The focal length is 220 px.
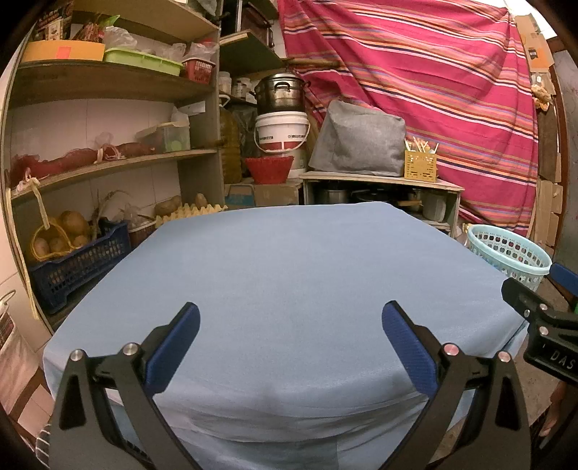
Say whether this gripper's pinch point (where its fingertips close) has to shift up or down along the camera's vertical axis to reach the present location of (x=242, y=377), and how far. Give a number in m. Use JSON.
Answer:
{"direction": "down", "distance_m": 0.085}

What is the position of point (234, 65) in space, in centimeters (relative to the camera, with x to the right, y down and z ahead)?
(-33.2, -104.4, 101.8)

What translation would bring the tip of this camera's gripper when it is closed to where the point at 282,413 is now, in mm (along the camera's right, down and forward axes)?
(-5, 104, 5)

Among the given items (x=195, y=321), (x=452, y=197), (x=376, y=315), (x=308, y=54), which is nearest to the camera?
(x=195, y=321)

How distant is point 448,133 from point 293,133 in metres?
0.924

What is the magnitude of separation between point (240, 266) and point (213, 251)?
0.090 m

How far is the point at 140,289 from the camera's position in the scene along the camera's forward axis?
0.285 meters

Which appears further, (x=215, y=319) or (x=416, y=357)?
(x=215, y=319)

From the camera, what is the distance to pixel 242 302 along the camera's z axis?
0.861 feet

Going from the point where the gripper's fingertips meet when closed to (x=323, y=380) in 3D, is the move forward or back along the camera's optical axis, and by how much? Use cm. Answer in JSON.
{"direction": "forward", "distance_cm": 2.5}

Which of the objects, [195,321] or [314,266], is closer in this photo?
[195,321]

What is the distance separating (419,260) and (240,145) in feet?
3.527

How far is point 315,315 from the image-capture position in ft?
0.774

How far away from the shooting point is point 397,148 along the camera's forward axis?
34.61 inches

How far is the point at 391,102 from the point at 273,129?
70.8cm

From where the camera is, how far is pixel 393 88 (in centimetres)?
95.4

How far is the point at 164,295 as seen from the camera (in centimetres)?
27.4

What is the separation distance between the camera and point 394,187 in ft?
3.399

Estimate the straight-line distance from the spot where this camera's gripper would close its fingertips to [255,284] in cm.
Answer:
17.8

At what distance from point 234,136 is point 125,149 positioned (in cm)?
65.4

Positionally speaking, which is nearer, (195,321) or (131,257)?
(195,321)

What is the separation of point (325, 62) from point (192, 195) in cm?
112.0

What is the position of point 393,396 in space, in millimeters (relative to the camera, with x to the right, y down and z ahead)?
(89, 135, 139)

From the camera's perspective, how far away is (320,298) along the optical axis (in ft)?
0.863

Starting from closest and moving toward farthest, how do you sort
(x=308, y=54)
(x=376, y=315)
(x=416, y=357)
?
1. (x=416, y=357)
2. (x=376, y=315)
3. (x=308, y=54)

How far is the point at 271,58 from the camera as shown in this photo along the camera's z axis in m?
0.996

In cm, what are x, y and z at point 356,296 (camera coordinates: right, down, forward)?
(8.4, 7.3, 26.1)
